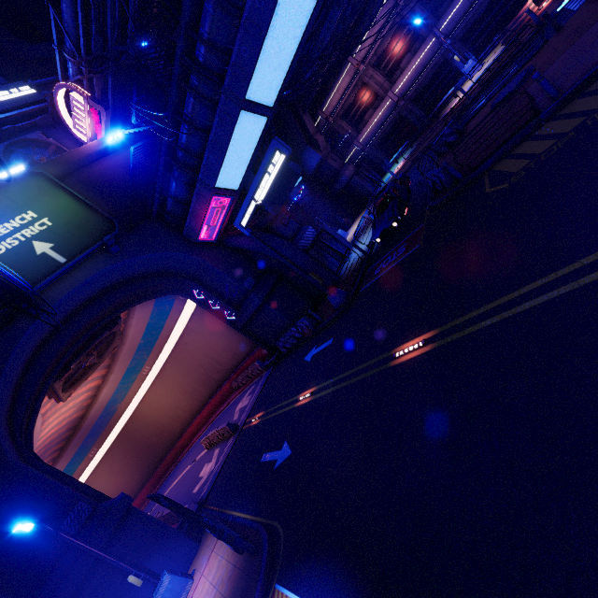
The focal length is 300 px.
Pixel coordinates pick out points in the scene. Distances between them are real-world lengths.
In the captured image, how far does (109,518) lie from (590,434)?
1520 centimetres

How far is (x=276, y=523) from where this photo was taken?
9117mm

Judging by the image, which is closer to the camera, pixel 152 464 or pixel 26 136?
pixel 26 136

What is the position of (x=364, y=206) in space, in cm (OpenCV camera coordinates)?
(672, -949, 3052)

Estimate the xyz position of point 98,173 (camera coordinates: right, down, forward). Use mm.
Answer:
(-12998, -8150, 19391)

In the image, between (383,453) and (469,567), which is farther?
(383,453)

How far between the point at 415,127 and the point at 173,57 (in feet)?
79.9

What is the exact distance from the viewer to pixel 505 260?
7.48m

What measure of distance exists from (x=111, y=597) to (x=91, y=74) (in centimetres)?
2831

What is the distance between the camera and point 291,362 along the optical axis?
19.0 m

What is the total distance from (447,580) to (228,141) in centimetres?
1614

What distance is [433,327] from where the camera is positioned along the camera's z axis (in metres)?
8.34

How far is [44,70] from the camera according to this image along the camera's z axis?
31.9 metres

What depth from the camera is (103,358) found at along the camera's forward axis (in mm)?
23703

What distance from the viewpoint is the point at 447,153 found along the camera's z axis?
1686cm

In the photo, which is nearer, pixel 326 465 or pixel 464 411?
pixel 464 411

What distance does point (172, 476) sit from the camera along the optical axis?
32406 mm

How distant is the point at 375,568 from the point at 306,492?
3.58 metres

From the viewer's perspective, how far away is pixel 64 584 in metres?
10.4

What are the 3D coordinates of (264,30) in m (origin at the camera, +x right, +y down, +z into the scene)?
(-1.22, -9.61, 10.70)

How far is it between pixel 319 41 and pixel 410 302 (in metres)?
20.6

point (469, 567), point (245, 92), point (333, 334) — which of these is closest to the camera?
point (469, 567)

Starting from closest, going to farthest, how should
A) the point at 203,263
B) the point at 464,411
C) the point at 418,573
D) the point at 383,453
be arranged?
1. the point at 418,573
2. the point at 464,411
3. the point at 383,453
4. the point at 203,263
